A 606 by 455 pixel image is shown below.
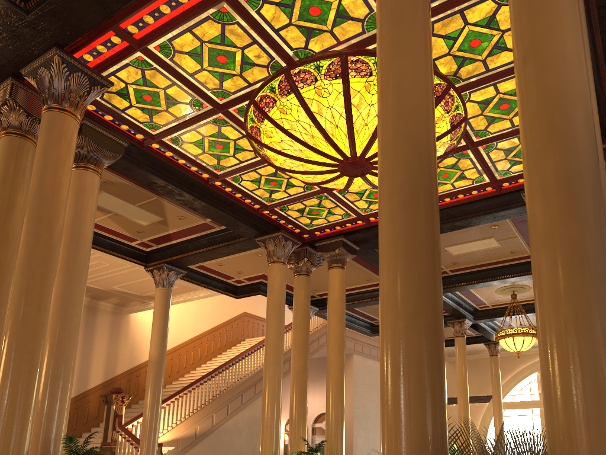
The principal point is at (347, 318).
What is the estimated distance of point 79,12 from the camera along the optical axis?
15.7 feet

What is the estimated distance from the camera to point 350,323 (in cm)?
1692

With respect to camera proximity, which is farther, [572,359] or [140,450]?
[140,450]

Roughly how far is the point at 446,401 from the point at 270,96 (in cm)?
486

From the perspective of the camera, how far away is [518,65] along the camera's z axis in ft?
8.89

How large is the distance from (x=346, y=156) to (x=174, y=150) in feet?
8.69

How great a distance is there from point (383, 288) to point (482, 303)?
44.2 feet

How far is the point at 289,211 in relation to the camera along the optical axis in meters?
9.47

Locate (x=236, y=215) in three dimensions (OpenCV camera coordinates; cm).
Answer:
(-192, -184, 912)

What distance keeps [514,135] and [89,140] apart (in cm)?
558

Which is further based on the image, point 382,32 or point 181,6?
point 181,6

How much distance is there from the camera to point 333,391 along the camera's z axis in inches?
370

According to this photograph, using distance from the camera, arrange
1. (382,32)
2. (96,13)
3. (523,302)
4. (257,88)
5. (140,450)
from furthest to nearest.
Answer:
(523,302)
(140,450)
(257,88)
(96,13)
(382,32)

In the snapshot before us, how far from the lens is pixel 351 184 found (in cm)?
749

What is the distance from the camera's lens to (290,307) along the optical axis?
14.6 meters

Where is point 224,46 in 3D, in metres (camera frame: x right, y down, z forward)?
(-1.33, -2.96, 5.59)

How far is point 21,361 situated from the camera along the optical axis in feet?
15.4

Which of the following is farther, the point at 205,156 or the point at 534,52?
the point at 205,156

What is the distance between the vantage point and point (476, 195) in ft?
29.3

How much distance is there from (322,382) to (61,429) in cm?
1600

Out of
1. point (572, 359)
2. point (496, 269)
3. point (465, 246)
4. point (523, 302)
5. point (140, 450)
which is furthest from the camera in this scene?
point (523, 302)

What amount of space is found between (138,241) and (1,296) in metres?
5.67

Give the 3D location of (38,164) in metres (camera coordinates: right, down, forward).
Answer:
(-3.07, -1.54, 5.15)
